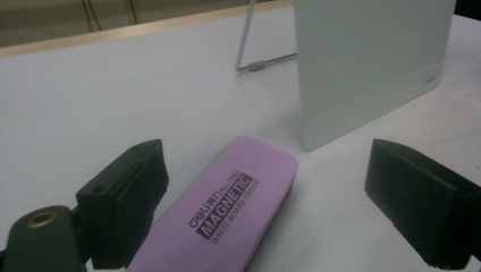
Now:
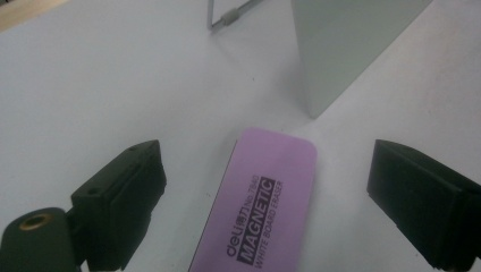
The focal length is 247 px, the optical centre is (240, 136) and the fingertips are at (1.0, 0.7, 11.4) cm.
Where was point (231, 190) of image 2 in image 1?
[211, 178]
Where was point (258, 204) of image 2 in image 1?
[231, 193]
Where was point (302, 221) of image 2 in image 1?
[268, 216]
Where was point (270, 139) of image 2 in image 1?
[258, 147]
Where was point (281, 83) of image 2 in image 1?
[285, 119]
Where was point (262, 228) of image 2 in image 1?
[228, 212]
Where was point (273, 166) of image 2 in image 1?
[255, 166]
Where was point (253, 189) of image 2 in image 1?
[231, 180]
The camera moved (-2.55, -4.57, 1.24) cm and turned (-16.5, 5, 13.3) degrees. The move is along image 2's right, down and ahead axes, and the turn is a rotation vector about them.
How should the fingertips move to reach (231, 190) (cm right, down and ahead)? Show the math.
In image 1: (211, 178)
Lens distortion: small
Corrected for the turn = (211, 178) rotated by (16.5, -5, -13.3) degrees = (192, 115)
Parallax in y = 115 − 190 = -75 px
Pixels from centre = 115 − 136 = -21 px
Depth = (focal length × move down − pixels from centre × move ahead) ÷ parallax = (247 × (-4.57) − (-21) × 1.24) ÷ (-75) = (-1128.79 − (-26.04)) ÷ (-75) = -1102.75 ÷ (-75) = 14.7 cm
Right of the camera = (x − centre x) × depth ÷ focal length = (231 − 240) × 14.7 ÷ 247 = -0.5 cm
Down from the camera = (y − centre y) × depth ÷ focal length = (190 − 136) × 14.7 ÷ 247 = 3.2 cm
Offset = (right, down, depth) − fingertips = (-0.5, 3.2, 14.7) − (1.0, 0.7, 11.4) = (-1.5, 2.5, 3.3) cm
Is that point where the fingertips would close? no
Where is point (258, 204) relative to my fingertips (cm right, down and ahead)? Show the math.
In image 1: (231, 193)
Lens distortion: small
Corrected for the turn = (231, 193) rotated by (16.5, -5, -13.3) degrees = (215, 125)
Parallax in y = 125 − 204 = -79 px
Pixels from centre = 125 − 136 = -11 px
Depth = (focal length × move down − pixels from centre × move ahead) ÷ parallax = (247 × (-4.57) − (-11) × 1.24) ÷ (-79) = (-1128.79 − (-13.64)) ÷ (-79) = -1115.15 ÷ (-79) = 14.1 cm
Right of the camera = (x − centre x) × depth ÷ focal length = (258 − 240) × 14.1 ÷ 247 = 1.0 cm
Down from the camera = (y − centre y) × depth ÷ focal length = (204 − 136) × 14.1 ÷ 247 = 3.9 cm
Offset = (right, down, depth) − fingertips = (1.0, 3.9, 14.1) − (1.0, 0.7, 11.4) = (0.0, 3.2, 2.7) cm
Is that point where the fingertips would close? no
